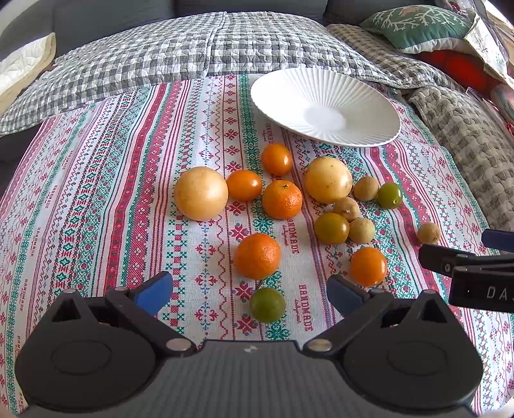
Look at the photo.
Prompt: Compare the depth of the green tomato located at (266, 302) and the patterned cloth located at (90, 216). Which is farther?
Response: The patterned cloth sits farther back.

Prompt: How far away from the viewer does the white ribbed plate located at (329, 106) sit?
Response: It's roughly 327 millimetres from the lens.

Prompt: Would you mind estimating how wide the green tomato located at (266, 302) is?
Response: roughly 27 millimetres

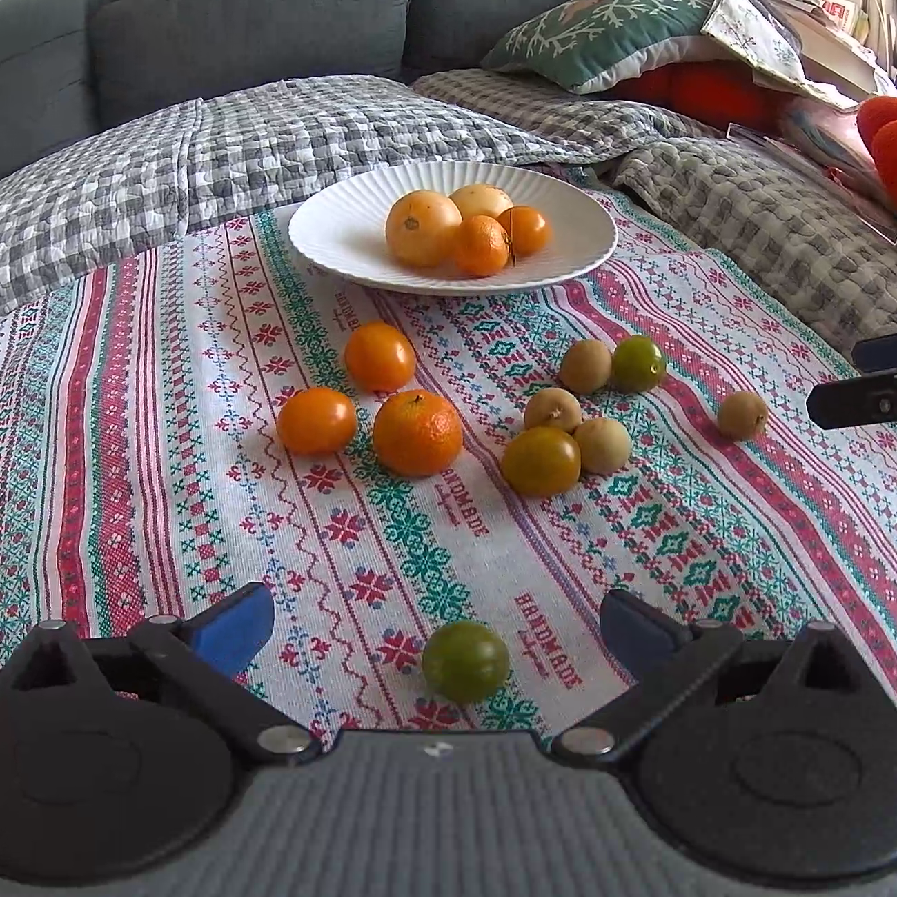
Prompt: Compare the depth of the smooth orange fruit located at (416, 428) and the white ribbed plate located at (335, 228). Which is farther?
Response: The white ribbed plate sits farther back.

Prompt: How far away from the viewer does the cloth located at (98, 471) sit?
Response: It's roughly 218 millimetres from the lens.

Prompt: Would you mind estimating how wide the smooth orange fruit located at (416, 428) is?
Response: roughly 36 millimetres

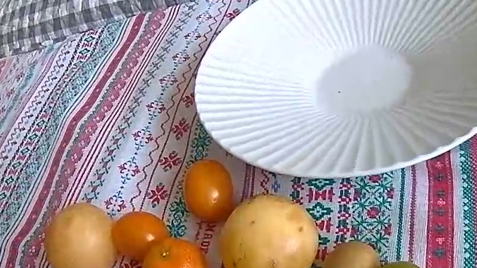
Prompt: Compare the depth of the orange tomato located at (208, 184) and the white ribbed plate located at (364, 68). Which is farther?
Response: The white ribbed plate sits farther back.

Prompt: How far away from the viewer does the speckled yellow fruit located at (268, 238) sit?
Response: It's roughly 213 millimetres from the lens.

Prompt: Would you mind estimating how wide the orange tomato located at (208, 184) is?
Response: roughly 30 millimetres

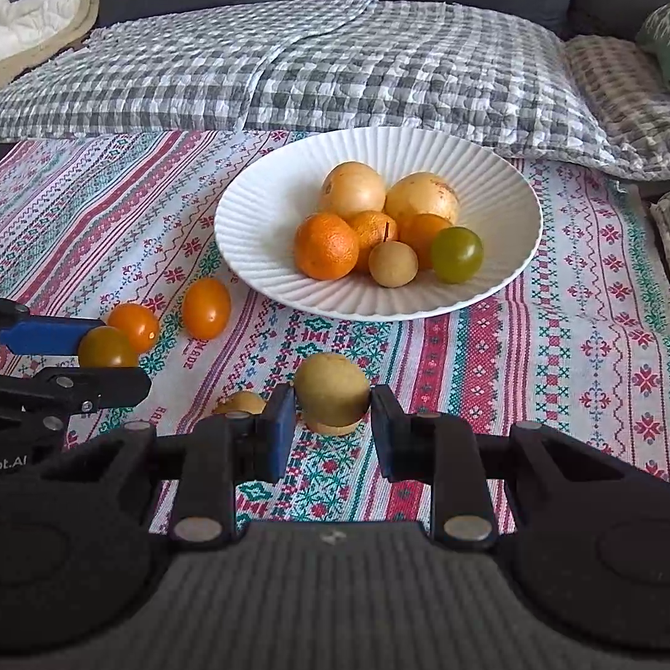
Prompt: Compare the depth of the grey checked blanket located at (490, 78) and the green tomato located at (457, 248). Which is farther?
Response: The grey checked blanket sits farther back.

Prompt: How far away from the viewer does the white ribbed plate located at (262, 209) sit?
Response: It's roughly 313 millimetres from the lens.

